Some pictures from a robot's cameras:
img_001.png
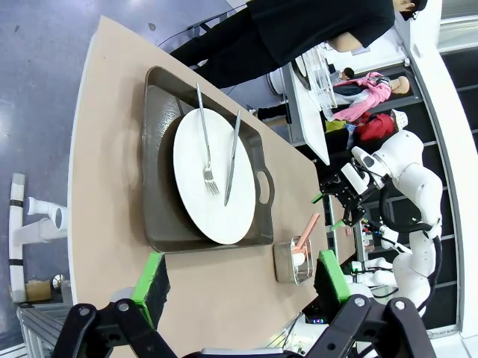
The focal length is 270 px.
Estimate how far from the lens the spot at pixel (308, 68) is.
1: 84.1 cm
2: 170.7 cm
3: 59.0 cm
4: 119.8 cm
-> 2: 170.7 cm
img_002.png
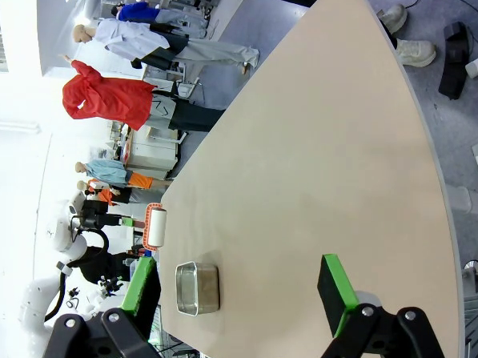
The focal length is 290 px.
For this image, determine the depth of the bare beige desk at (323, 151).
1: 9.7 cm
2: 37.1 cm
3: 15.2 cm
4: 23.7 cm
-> 2: 37.1 cm
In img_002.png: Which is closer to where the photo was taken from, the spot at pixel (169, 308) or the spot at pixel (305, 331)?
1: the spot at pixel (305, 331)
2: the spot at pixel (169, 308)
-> 1: the spot at pixel (305, 331)
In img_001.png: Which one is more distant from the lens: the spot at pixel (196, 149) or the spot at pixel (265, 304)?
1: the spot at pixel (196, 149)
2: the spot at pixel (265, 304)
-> 2: the spot at pixel (265, 304)
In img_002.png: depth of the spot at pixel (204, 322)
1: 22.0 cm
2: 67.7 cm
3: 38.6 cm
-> 2: 67.7 cm
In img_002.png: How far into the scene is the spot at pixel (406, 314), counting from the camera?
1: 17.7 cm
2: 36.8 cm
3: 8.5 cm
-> 3: 8.5 cm
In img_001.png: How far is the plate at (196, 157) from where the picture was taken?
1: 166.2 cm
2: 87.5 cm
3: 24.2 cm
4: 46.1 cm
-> 4: 46.1 cm
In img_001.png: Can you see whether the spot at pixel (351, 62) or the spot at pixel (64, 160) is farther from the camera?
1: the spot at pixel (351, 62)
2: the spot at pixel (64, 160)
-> 1: the spot at pixel (351, 62)
